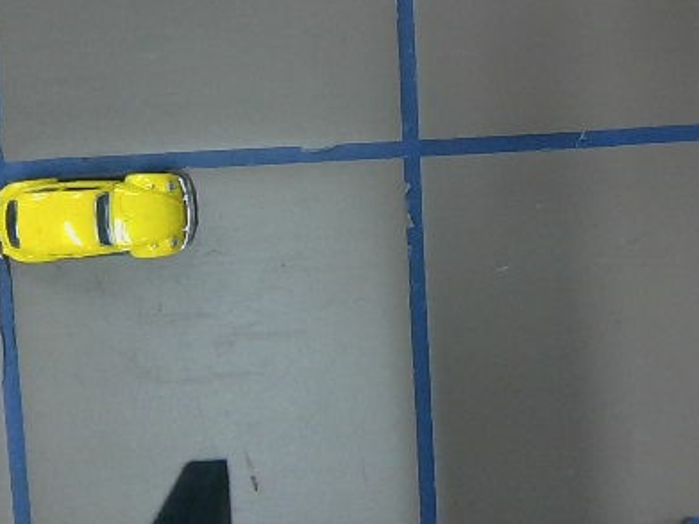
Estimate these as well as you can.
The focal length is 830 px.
The yellow beetle car @ (140, 215): lateral and vertical shift needed to align the TCP?
0.165 m left, 0.006 m up
Robot, how far forward along the tool axis is the yellow beetle car @ (140, 215) from your fingertips?
0.300 m
